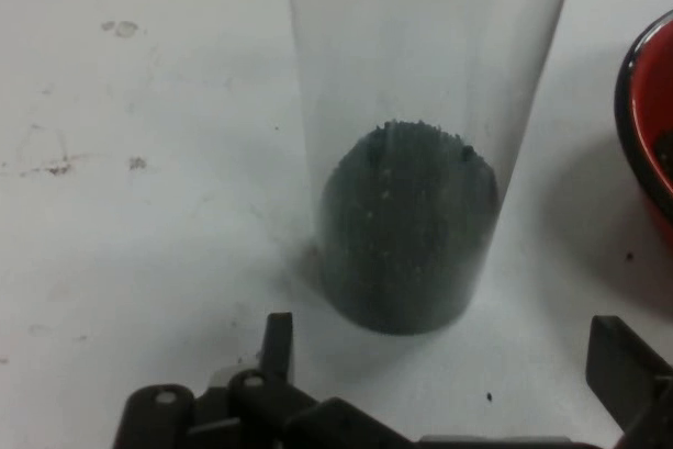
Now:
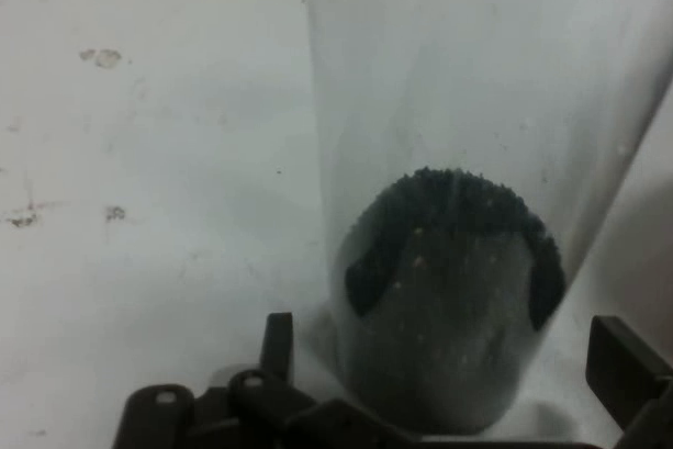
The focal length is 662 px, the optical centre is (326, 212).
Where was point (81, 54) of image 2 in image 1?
[103, 25]
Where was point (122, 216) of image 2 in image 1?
[143, 166]
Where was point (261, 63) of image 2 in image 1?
[261, 33]
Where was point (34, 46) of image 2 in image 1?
[61, 19]
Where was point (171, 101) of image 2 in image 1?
[182, 67]
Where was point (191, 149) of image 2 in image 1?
[200, 109]
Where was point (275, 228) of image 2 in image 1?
[272, 176]
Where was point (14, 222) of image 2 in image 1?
[52, 171]
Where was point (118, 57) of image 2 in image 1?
[134, 28]
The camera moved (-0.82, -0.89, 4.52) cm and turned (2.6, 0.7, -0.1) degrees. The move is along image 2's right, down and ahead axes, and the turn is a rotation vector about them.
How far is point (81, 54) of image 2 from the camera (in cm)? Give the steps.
In image 1: (103, 25)
Lens distortion: small
With the camera's turn undone = (103, 25) rotated by (-2.6, -0.7, 0.1) degrees = (97, 56)
Disparity in x = 97 − 81 = 16 px
Pixels from centre = 97 − 326 = -229 px
Depth = (focal length × move right − pixels from centre × move ahead) ÷ disparity = (662 × (-0.82) − (-229) × 4.52) ÷ 16 = (-542.84 − (-1035.08)) ÷ 16 = 492.24 ÷ 16 = 30.8 cm
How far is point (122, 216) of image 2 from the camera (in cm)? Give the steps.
In image 1: (143, 166)
Lens distortion: small
With the camera's turn undone = (143, 166) rotated by (-2.6, -0.7, 0.1) degrees = (135, 196)
Disparity in y = 196 − 216 = -20 px
Pixels from centre = 196 − 212 = -16 px
Depth = (focal length × move down − pixels from centre × move ahead) ÷ disparity = (662 × (-0.89) − (-16) × 4.52) ÷ (-20) = (-589.18 − (-72.32)) ÷ (-20) = -516.86 ÷ (-20) = 25.8 cm
